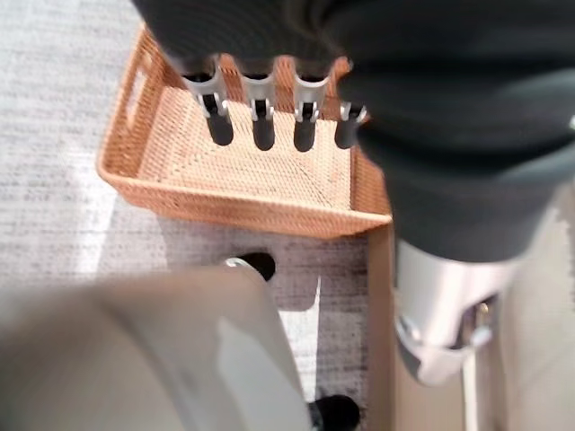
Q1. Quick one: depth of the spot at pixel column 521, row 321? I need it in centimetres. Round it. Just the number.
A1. 33

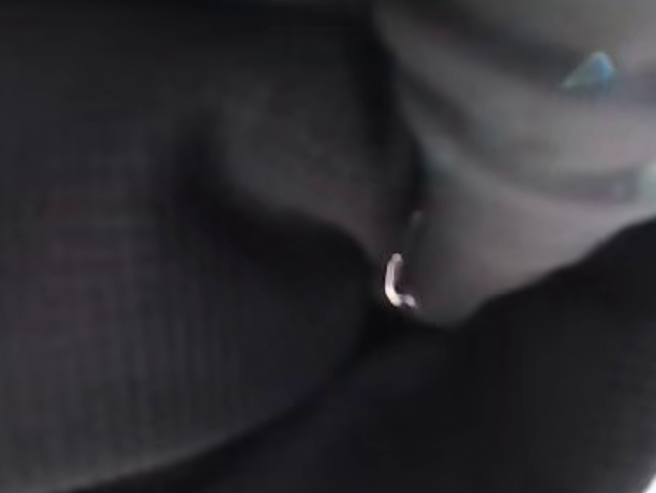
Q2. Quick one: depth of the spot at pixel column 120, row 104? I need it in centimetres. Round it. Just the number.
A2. 8

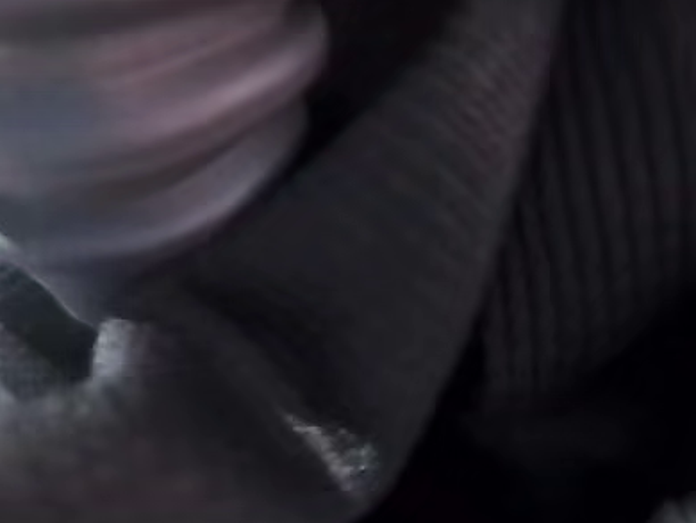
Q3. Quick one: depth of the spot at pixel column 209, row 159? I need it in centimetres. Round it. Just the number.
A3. 6

